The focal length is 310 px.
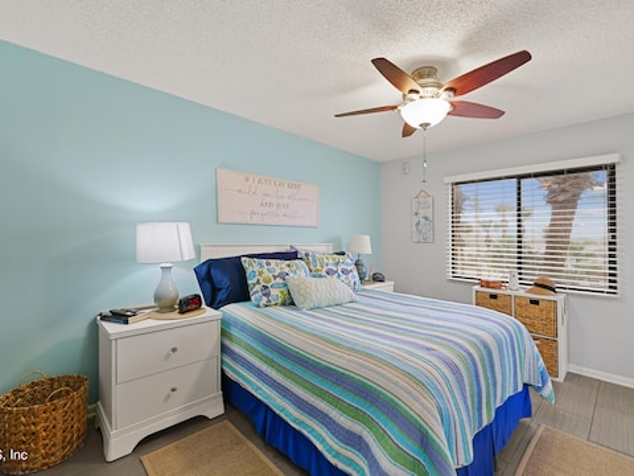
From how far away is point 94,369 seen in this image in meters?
2.20

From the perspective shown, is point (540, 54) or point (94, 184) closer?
point (540, 54)

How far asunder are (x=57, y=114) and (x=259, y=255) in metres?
1.68

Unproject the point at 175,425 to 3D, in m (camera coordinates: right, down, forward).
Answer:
(-0.91, 1.21, 2.06)

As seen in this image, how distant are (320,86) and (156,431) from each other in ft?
8.30

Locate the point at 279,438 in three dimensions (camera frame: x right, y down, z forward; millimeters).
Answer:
(-202, 1111, 1742)

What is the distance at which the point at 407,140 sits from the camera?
11.5ft

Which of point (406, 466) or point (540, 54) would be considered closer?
point (406, 466)

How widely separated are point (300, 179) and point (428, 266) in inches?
77.7

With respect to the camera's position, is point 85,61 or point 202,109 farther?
point 202,109

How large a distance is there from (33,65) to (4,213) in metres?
0.93

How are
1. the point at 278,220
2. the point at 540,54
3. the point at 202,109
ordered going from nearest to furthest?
the point at 540,54
the point at 202,109
the point at 278,220

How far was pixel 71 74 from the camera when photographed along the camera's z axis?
6.97 ft

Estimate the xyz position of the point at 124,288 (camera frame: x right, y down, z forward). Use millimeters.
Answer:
(-1385, 370, 2322)

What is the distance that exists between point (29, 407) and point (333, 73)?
100 inches

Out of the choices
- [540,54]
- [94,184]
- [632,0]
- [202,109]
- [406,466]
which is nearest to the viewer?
[406,466]

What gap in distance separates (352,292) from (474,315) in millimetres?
938

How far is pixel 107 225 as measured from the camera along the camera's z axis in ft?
7.38

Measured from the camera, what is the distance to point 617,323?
2681mm

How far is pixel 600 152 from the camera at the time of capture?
275 cm

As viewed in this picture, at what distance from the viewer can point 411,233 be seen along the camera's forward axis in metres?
4.15

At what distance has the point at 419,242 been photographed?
13.3 feet

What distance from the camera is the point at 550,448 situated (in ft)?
5.89
